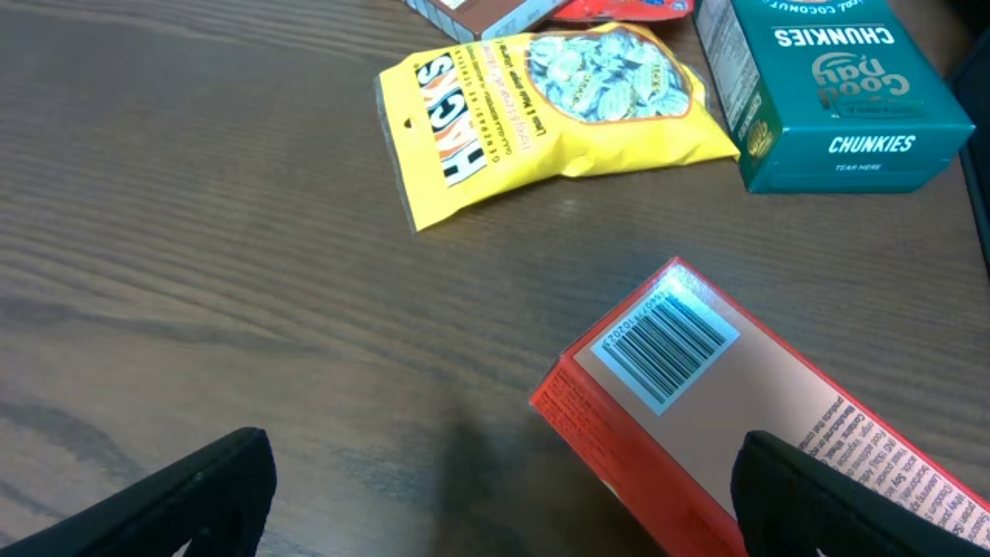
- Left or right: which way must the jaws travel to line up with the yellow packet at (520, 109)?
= right
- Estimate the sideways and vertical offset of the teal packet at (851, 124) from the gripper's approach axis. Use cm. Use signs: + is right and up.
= (14.9, 3.8)
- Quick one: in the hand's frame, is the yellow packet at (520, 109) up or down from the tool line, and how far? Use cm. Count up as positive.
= 4.0
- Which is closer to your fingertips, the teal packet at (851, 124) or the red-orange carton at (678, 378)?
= red-orange carton
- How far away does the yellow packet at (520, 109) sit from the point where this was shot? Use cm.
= 23.8
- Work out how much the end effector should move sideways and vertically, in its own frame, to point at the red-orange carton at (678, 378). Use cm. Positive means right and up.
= (5.6, -2.3)
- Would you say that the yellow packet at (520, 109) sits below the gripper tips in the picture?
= no
